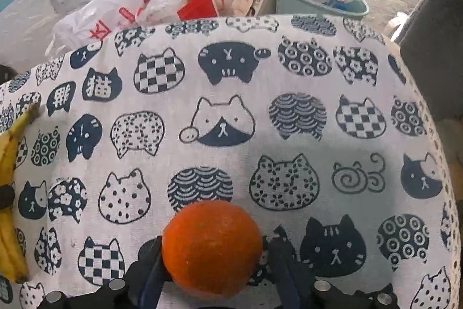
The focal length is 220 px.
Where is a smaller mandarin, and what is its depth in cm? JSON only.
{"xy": [212, 240], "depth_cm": 9.2}
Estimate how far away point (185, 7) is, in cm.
35.6
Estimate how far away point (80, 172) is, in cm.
14.3
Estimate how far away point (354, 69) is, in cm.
13.2
